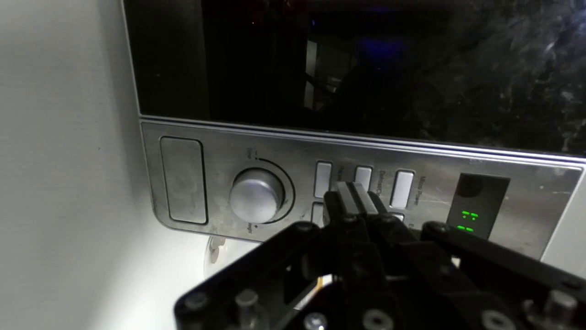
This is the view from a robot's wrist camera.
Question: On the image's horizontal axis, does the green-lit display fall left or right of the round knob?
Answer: right

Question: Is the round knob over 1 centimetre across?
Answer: yes

